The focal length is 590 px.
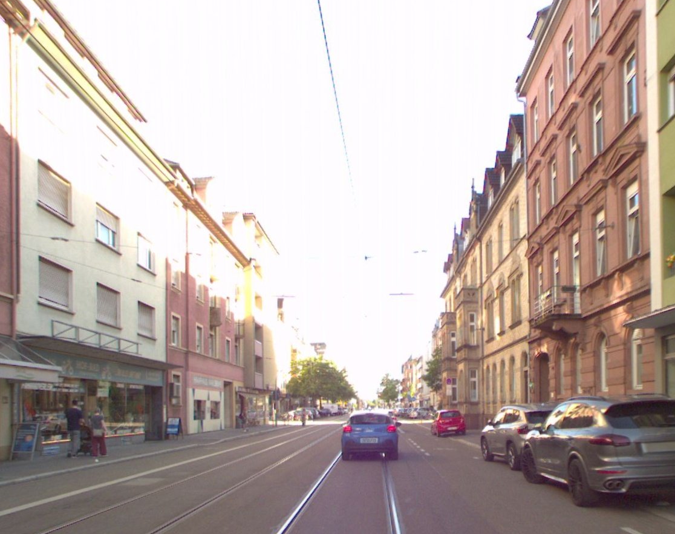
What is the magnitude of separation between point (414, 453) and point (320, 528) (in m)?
12.7

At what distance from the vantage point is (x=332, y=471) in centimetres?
1387

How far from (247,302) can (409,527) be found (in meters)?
44.0

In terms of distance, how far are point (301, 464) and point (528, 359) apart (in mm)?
13780

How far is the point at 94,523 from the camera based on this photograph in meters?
7.67

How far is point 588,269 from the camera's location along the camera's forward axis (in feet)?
62.8

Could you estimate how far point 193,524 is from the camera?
7.44m

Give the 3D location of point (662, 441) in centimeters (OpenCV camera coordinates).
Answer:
(459, 238, 773)

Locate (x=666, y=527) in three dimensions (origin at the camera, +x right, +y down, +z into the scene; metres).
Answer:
(4.18, 3.19, 6.71)

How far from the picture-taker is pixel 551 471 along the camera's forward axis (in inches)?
380

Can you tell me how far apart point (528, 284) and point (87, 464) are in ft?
63.0

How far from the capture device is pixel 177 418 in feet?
98.8

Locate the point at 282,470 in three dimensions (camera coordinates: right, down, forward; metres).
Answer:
(-1.39, 4.95, 13.98)

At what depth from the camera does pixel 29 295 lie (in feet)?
64.1

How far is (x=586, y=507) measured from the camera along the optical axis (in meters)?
8.14

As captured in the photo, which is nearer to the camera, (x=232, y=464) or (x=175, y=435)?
(x=232, y=464)

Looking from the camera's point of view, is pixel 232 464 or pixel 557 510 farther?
pixel 232 464

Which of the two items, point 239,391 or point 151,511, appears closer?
point 151,511

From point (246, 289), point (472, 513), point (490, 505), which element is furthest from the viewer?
point (246, 289)

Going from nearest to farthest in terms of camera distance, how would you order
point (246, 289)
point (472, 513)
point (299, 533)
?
point (299, 533) → point (472, 513) → point (246, 289)

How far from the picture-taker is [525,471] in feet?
37.5

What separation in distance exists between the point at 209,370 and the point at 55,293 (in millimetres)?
18082

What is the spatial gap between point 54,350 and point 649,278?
731 inches
